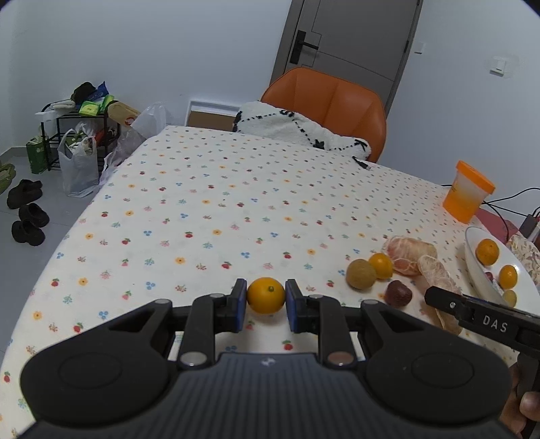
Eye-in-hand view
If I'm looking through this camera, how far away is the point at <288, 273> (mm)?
Approximately 205 millimetres.
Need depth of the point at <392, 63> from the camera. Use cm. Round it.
Roughly 132 centimetres from the viewpoint.
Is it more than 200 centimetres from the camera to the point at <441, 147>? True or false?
false
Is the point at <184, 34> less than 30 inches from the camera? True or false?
false
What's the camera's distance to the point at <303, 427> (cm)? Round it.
It's roughly 4 centimetres from the lens.
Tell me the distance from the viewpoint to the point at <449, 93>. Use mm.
About 959 millimetres from the camera.
